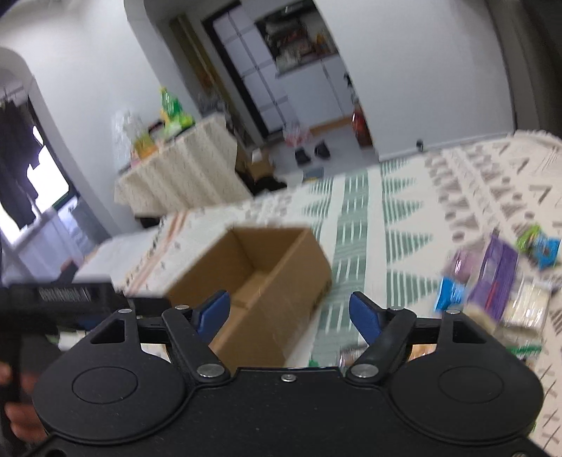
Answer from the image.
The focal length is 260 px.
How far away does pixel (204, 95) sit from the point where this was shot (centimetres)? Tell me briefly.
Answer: It's roughly 287 centimeters from the lens.
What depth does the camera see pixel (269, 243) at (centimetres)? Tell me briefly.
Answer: Maybe 38 centimeters.
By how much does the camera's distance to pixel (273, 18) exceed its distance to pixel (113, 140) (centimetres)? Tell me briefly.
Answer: It's 58 centimeters farther away.
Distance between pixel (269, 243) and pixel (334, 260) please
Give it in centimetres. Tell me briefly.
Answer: Roughly 10 centimeters.
